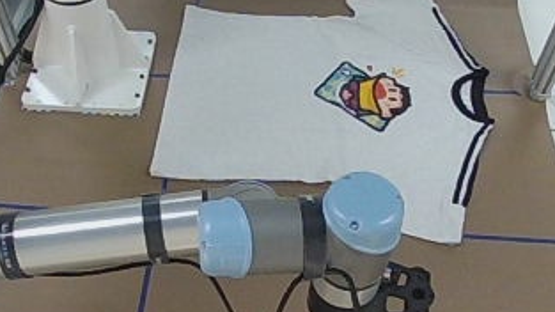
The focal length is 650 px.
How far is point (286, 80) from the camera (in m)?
1.48
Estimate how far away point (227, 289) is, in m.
1.16
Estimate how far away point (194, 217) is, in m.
0.73
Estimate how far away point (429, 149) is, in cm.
135.0
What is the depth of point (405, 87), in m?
1.46
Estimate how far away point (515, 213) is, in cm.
126.2
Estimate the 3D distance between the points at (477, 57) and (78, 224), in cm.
114.8
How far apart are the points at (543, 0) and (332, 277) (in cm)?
153.0
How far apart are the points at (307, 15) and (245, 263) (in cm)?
117.4
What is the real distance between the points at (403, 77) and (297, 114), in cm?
27.4
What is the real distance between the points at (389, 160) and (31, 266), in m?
0.83
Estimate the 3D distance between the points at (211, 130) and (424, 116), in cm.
45.9
